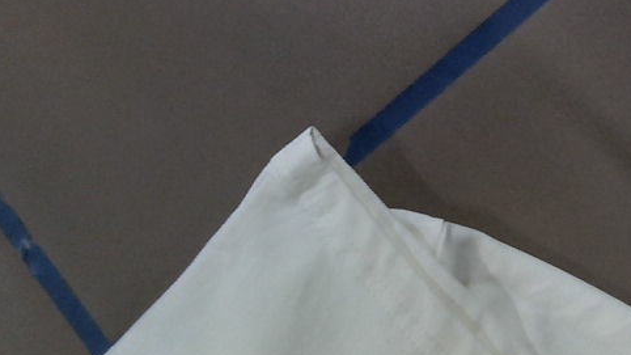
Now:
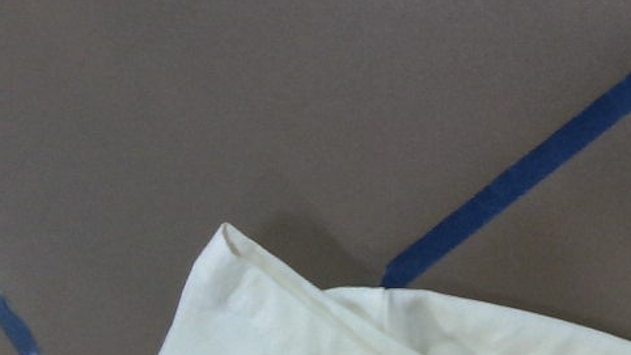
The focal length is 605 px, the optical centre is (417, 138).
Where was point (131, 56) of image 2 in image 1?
out of view
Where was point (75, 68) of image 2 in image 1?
out of view
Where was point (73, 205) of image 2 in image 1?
[61, 99]
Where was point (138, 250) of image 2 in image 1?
[122, 137]
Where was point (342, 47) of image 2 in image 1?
out of view
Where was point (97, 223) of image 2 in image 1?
[83, 114]
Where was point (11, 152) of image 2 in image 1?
[1, 54]
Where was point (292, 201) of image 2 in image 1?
[264, 83]
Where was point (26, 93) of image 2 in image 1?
out of view
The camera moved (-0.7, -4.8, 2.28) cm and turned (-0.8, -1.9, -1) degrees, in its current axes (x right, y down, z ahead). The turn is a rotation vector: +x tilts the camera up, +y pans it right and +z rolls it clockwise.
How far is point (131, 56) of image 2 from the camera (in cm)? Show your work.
Same point in image 1: out of view, so can't triangulate
Estimated depth ~ 22.9 cm
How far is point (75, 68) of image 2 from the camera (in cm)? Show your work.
Same point in image 1: out of view, so can't triangulate
Estimated depth ~ 23.3 cm
